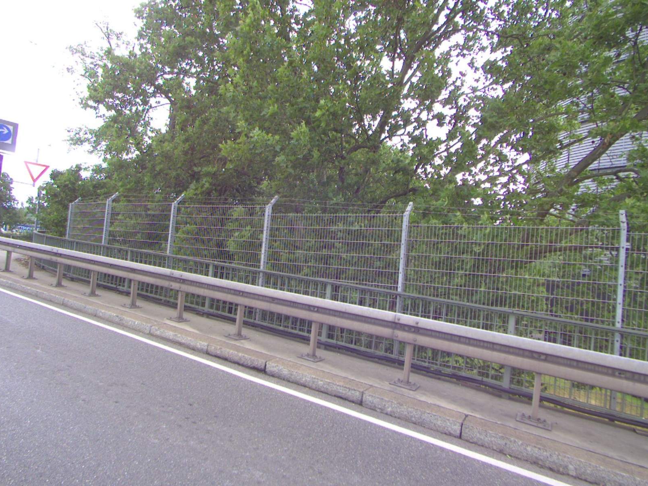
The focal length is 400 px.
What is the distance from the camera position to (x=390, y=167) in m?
7.12

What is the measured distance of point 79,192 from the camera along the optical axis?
600 inches

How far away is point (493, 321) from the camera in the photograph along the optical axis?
18.8 ft

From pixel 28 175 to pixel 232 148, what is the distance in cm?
1078

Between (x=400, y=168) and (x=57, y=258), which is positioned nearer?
(x=400, y=168)

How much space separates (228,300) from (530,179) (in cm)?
712

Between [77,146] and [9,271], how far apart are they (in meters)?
12.2

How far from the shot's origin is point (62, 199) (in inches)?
609

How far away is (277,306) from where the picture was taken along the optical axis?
5.54 meters

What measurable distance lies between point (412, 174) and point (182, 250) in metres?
6.53

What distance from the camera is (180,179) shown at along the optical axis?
13.1 meters

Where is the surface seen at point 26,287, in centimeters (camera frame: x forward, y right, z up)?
(813, -621, -90)

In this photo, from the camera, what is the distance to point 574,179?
294 inches

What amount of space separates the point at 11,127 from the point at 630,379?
17.7 metres

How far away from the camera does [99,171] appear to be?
1806cm

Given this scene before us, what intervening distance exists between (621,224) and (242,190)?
15.3 m

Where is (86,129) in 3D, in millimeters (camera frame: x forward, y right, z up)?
(19904, -11988, 5497)

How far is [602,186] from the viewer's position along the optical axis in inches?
548

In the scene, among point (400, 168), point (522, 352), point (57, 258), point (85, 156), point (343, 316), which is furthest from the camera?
point (85, 156)

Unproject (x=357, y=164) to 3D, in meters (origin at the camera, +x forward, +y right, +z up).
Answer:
(7.20, 0.60, 1.35)

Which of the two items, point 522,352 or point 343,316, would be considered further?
point 343,316

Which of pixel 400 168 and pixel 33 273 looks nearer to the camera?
pixel 400 168

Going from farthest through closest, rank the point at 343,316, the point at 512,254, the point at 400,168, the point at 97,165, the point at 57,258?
the point at 97,165
the point at 57,258
the point at 400,168
the point at 512,254
the point at 343,316
